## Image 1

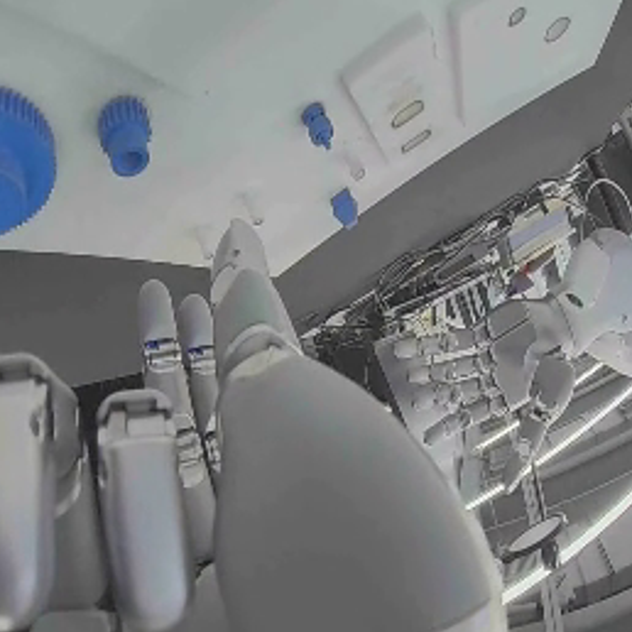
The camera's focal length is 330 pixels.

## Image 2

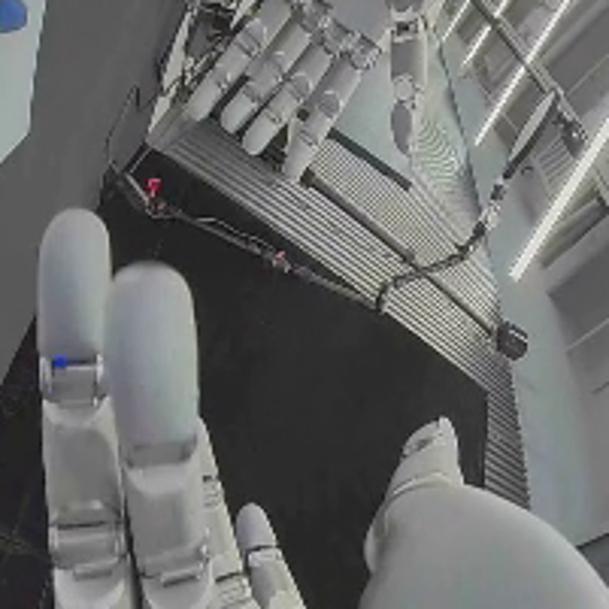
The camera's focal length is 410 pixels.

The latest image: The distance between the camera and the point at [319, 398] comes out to 1112 millimetres.
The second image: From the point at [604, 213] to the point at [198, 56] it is 3294 millimetres.
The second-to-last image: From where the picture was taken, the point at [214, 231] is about 232 millimetres away.
